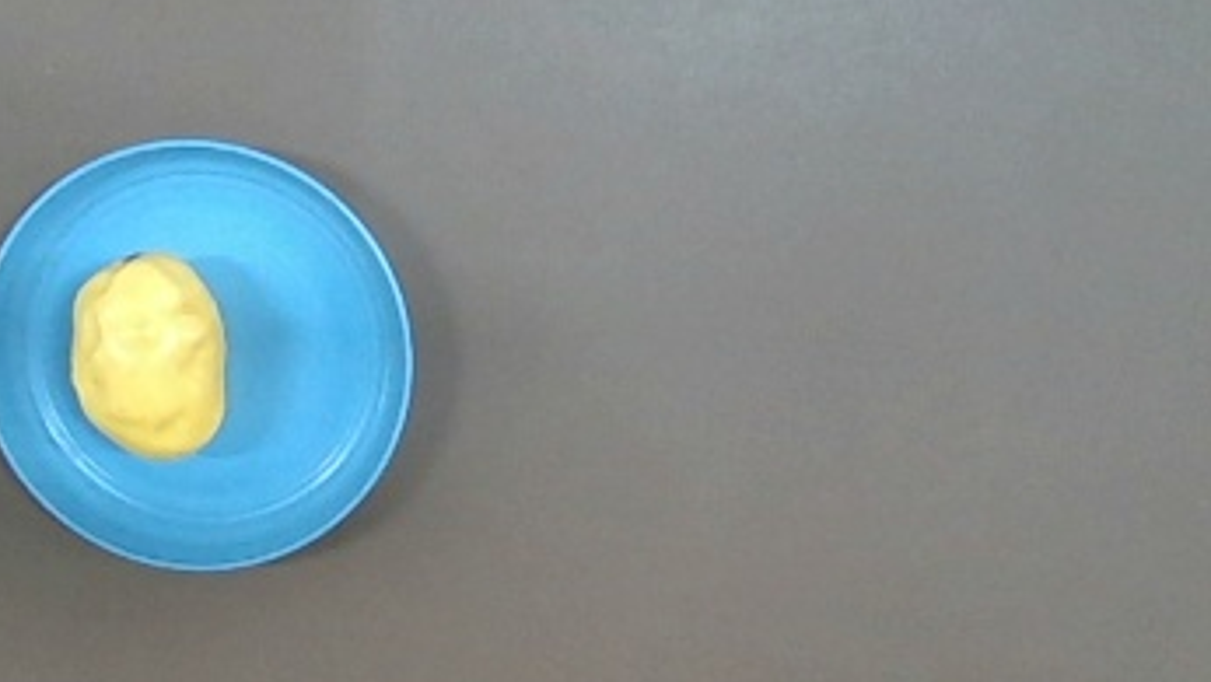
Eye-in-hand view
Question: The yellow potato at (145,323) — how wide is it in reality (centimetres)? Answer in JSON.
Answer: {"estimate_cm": 6.4}

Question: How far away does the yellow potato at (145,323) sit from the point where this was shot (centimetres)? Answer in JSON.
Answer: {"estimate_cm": 57.6}

